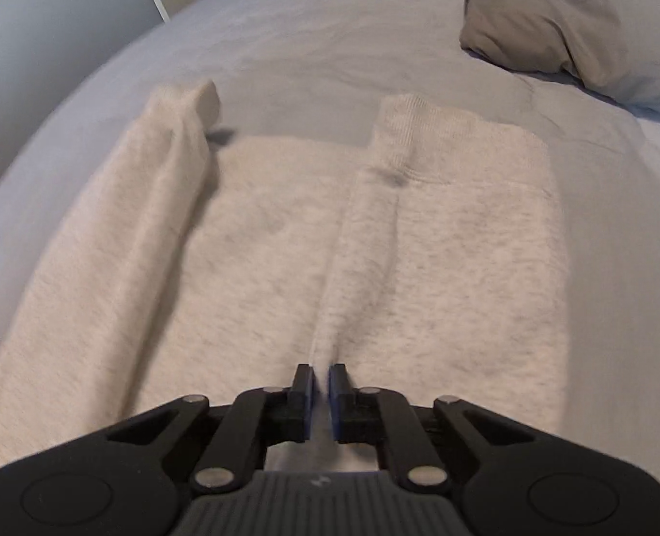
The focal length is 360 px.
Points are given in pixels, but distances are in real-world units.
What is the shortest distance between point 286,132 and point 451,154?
181 mm

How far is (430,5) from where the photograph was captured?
48.4 centimetres

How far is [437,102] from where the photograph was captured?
317mm

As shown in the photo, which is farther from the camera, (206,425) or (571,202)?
(571,202)

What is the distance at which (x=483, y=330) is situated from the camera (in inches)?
5.84

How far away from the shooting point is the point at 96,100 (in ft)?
1.925

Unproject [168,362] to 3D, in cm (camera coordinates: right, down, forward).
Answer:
(-10.1, 5.8, 20.6)

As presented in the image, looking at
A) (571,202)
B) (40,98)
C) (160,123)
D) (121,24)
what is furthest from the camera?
(121,24)

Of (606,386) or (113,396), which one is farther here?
(113,396)

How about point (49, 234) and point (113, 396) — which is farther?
point (49, 234)

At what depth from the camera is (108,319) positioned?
0.656 feet

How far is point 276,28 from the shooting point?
53.3cm

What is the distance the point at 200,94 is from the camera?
282 mm

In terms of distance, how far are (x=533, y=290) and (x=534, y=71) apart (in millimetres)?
332

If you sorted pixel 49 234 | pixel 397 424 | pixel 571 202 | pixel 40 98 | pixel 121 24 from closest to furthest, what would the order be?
pixel 397 424, pixel 571 202, pixel 49 234, pixel 40 98, pixel 121 24

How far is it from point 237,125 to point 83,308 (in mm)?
245

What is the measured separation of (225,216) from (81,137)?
473 mm

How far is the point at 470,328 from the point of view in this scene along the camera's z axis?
5.93 inches

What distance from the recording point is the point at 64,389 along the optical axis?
191 millimetres

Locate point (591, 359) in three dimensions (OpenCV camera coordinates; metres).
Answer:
(0.155, 0.052, 0.168)

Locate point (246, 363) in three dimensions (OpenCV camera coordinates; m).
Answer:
(-0.046, 0.052, 0.192)

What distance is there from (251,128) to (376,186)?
0.686 ft

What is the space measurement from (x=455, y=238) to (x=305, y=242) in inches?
3.63
